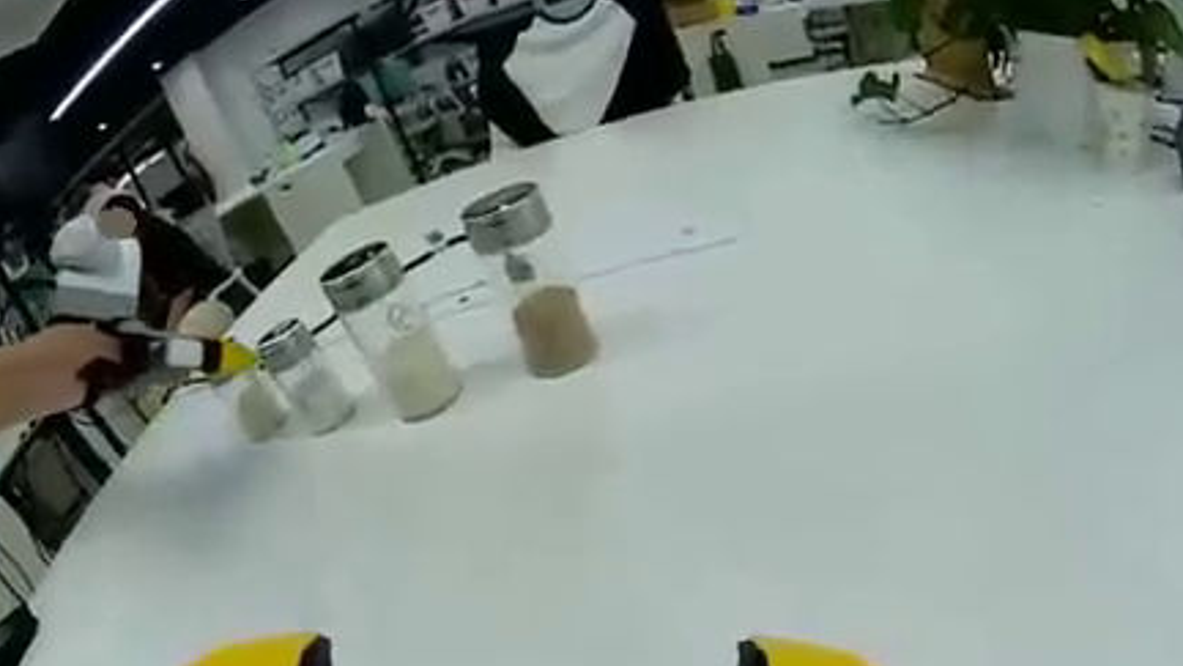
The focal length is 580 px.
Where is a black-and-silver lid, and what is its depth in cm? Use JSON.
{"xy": [505, 220], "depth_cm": 33.6}
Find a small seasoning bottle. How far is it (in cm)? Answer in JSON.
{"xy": [294, 357], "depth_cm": 41.3}
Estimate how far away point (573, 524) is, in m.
0.284
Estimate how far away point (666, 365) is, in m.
0.359
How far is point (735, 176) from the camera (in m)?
0.569
